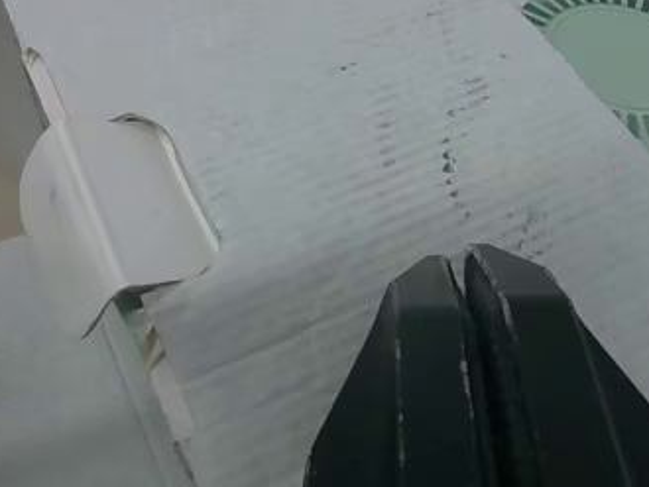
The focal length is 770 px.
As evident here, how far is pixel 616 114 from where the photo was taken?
5.06 inches

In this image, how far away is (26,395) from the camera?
18.4 centimetres

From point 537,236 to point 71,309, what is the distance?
67mm

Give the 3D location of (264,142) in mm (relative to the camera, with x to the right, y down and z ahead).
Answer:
(-9, -15, 120)

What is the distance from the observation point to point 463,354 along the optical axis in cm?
7.4

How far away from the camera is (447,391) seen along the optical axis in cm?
6.9

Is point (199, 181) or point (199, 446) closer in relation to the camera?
point (199, 446)

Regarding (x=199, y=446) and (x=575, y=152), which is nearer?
(x=199, y=446)

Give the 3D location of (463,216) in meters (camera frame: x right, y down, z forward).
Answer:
(0.021, -0.004, 0.113)

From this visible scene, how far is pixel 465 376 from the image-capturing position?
72 millimetres

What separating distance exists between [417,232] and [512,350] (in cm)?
4.2

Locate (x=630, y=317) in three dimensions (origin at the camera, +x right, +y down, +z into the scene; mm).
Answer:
(42, 10, 104)

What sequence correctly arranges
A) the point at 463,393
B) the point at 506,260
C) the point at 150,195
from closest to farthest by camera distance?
the point at 463,393, the point at 506,260, the point at 150,195

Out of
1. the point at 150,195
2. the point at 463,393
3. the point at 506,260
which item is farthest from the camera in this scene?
the point at 150,195

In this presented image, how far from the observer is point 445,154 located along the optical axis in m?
0.119

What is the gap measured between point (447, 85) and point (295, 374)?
56 mm

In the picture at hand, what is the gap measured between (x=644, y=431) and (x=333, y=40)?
88 millimetres

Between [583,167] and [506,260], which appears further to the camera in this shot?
[583,167]

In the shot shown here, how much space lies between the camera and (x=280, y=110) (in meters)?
0.123

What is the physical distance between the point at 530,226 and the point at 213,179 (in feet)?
0.155

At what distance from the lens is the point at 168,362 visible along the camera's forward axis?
0.331 ft

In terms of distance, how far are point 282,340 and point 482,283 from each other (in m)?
0.029

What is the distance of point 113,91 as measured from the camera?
125mm
